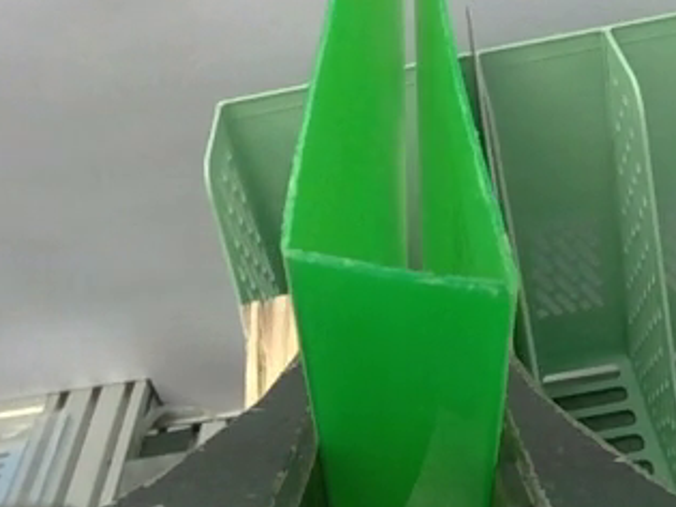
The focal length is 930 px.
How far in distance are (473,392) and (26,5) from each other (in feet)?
1.938

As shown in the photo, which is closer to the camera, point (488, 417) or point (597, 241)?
point (488, 417)

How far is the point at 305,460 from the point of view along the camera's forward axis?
99mm

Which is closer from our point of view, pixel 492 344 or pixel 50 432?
pixel 492 344

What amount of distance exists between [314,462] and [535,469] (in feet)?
0.076

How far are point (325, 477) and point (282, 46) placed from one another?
544 mm

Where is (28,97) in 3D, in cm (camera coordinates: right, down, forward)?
(-21.0, -10.7, 65.4)

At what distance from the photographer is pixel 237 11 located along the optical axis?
1.993 ft

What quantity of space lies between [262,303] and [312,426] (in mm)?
421

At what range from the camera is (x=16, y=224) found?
72.2 centimetres

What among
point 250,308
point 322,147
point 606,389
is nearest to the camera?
point 322,147

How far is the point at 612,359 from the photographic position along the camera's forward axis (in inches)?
27.37

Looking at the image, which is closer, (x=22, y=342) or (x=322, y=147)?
(x=322, y=147)

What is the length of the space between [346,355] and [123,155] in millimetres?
615

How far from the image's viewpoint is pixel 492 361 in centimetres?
8.7

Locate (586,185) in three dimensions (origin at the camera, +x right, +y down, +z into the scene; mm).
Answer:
(167, -45, 606)

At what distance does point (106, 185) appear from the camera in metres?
0.696

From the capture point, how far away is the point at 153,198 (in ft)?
2.300

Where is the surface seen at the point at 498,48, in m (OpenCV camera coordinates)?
(0.099, -0.124, 0.555)

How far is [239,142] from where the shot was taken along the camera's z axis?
585 millimetres

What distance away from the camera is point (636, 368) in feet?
2.174

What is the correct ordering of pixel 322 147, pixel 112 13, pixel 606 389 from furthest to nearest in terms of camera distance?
pixel 606 389, pixel 112 13, pixel 322 147

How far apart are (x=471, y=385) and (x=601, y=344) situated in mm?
631
